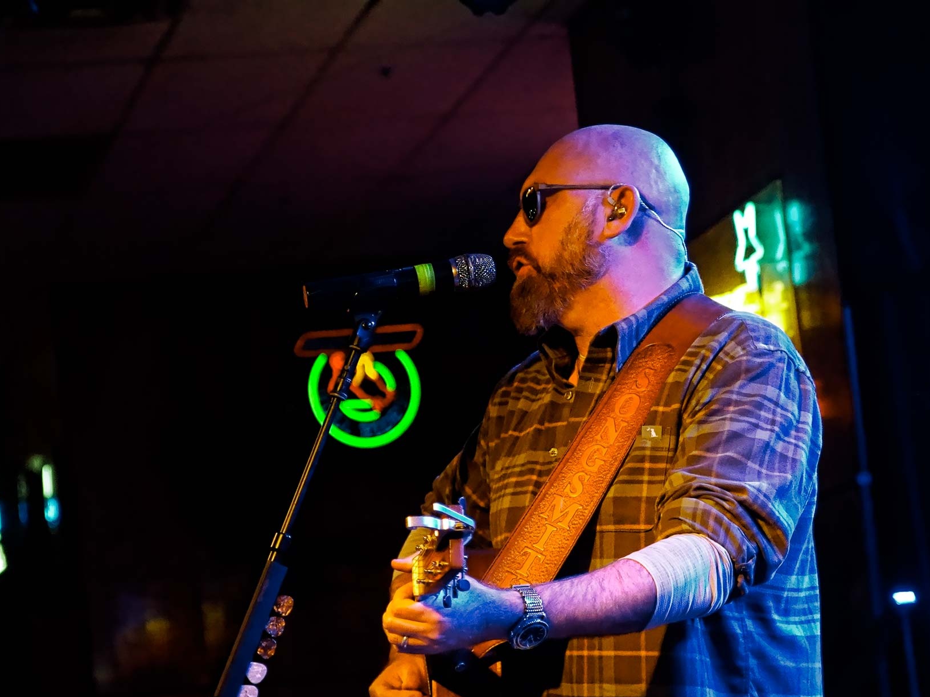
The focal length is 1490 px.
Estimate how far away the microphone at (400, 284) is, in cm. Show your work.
Edges: (304, 301), (495, 267)
Actual size parallel to the image plane ≈ 34.5 cm
Apparent size = √((495 - 304)² + (301 - 267)²) = 194 px
Distance = focal length × actual size / apparent size = 1490 × 34.5 / 194 = 265.0 cm
